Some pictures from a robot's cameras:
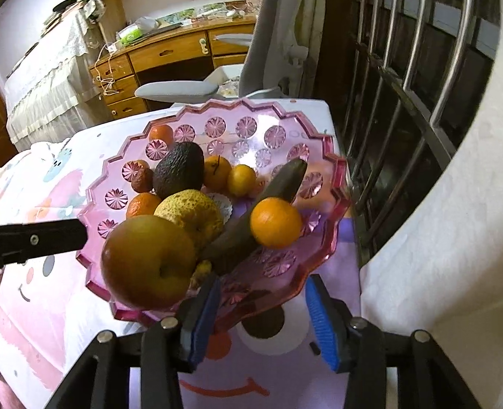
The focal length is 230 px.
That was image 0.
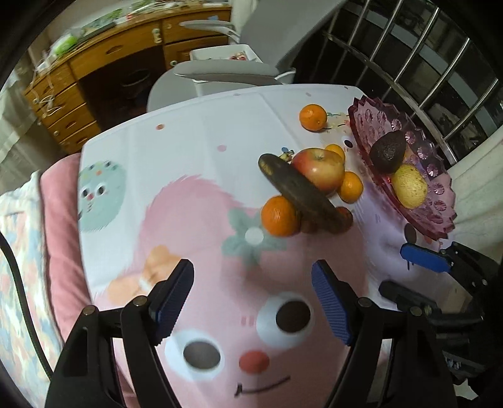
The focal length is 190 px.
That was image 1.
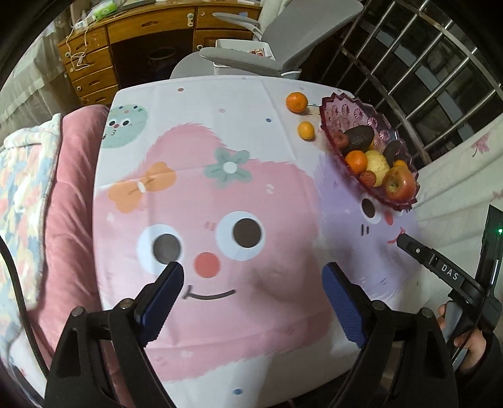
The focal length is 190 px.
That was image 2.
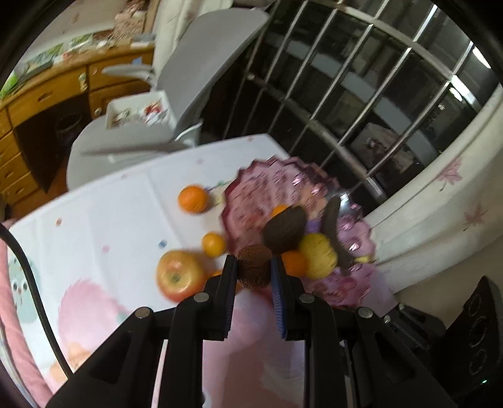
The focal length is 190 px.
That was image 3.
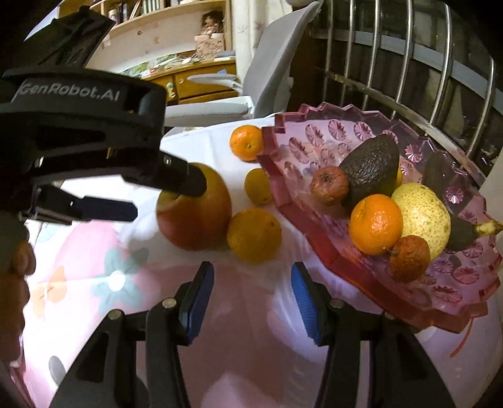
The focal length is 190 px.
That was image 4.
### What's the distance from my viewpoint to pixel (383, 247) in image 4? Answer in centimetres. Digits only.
10.9

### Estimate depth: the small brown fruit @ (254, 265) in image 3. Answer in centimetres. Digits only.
12.3

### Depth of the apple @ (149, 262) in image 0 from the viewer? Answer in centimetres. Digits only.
12.3

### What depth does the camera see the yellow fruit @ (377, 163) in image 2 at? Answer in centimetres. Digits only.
29.1

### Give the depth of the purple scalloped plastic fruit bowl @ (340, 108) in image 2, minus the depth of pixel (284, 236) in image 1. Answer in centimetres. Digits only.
13.8

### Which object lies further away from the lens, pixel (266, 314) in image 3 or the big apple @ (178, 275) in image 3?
pixel (266, 314) in image 3

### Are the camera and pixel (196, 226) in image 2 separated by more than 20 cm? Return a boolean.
True

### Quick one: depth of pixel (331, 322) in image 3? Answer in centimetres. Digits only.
6.3

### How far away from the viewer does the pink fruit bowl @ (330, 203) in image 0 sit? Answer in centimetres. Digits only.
17.8

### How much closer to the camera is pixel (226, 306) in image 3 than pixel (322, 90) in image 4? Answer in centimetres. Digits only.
54.5

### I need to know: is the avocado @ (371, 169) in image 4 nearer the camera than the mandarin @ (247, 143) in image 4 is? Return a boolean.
True

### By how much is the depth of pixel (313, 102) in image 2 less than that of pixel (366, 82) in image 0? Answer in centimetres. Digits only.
9.8

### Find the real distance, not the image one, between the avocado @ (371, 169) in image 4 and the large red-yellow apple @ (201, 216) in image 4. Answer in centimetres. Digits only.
13.8

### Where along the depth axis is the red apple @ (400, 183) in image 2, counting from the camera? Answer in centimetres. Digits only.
24.7

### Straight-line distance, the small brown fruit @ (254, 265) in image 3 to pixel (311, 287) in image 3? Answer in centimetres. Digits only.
19.4

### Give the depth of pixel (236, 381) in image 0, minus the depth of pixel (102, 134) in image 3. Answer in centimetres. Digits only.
-13.0

